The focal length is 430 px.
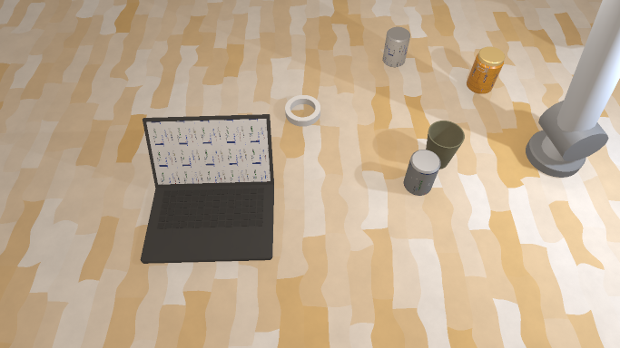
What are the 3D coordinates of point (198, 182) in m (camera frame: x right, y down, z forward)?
(-0.297, 0.023, 1.148)

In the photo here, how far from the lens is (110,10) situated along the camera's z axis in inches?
63.69

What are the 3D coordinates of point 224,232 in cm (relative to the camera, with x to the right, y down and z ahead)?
(-21.2, 14.5, 107.7)

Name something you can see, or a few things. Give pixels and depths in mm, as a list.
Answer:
- cup [445,138]: 1181 mm
- can [421,172]: 1059 mm
- jar [486,70]: 1269 mm

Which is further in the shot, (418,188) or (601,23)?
(418,188)

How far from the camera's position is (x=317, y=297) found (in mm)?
996

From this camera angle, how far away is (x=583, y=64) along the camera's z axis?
0.915 meters

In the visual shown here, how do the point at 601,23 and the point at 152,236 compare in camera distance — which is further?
the point at 152,236

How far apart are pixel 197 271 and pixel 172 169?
0.913 ft

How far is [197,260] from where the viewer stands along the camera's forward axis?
40.84 inches

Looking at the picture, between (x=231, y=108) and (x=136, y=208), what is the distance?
0.411 meters

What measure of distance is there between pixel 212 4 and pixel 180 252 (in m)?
1.023

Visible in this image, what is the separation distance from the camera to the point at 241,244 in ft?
3.473

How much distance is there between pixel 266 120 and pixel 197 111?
0.346m

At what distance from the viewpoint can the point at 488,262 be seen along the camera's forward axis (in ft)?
3.415

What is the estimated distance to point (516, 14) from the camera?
5.165 ft

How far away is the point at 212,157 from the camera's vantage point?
1.116m
